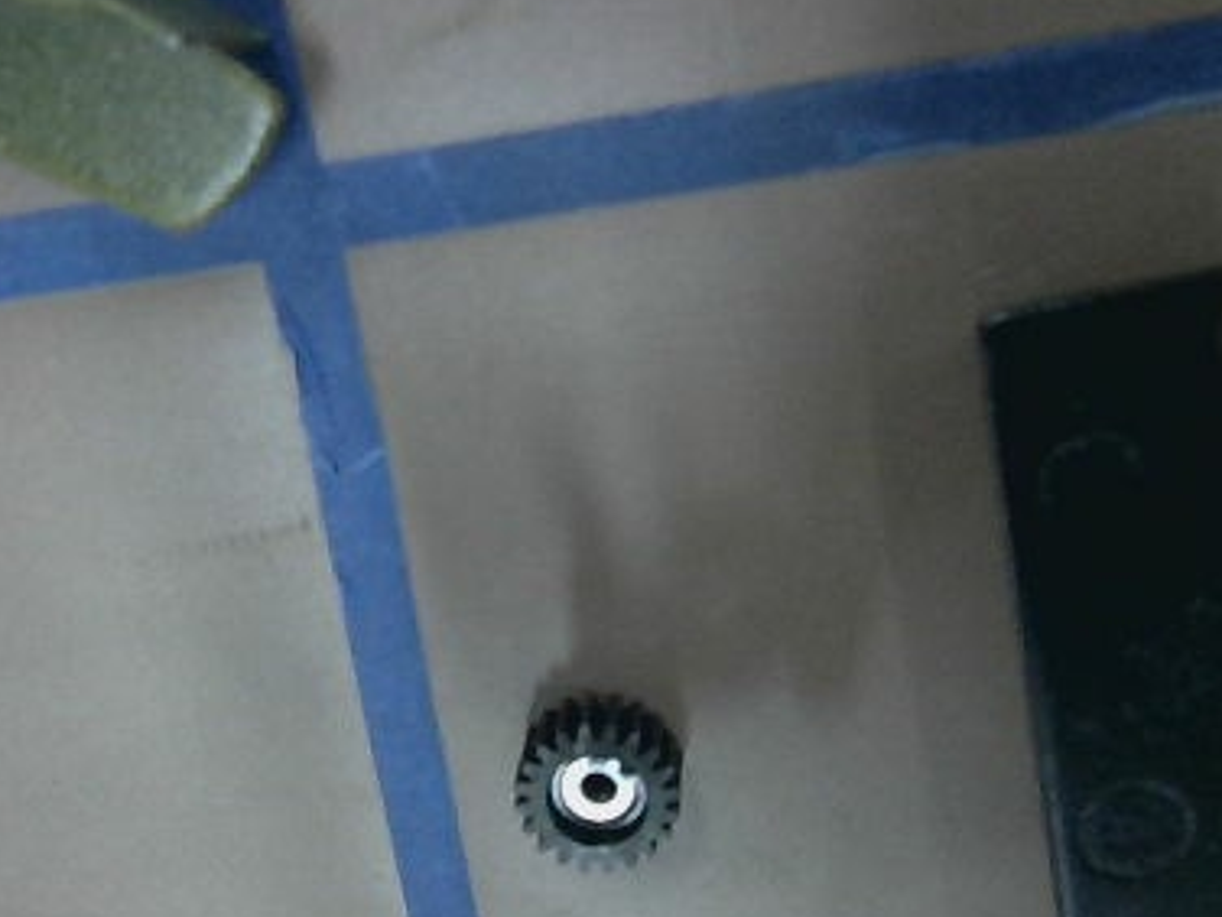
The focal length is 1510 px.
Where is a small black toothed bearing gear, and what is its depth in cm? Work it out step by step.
Pixel: (596, 785)
Endpoints: (598, 697), (598, 866)
Apparent size = 866 - 697 = 169 px
True size ≈ 2.2 cm
Distance = focal length * true size / apparent size = 1510 * 2.2 / 169 = 19.7 cm
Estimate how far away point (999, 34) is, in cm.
16.7
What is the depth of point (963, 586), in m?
0.19
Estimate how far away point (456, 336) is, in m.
0.18
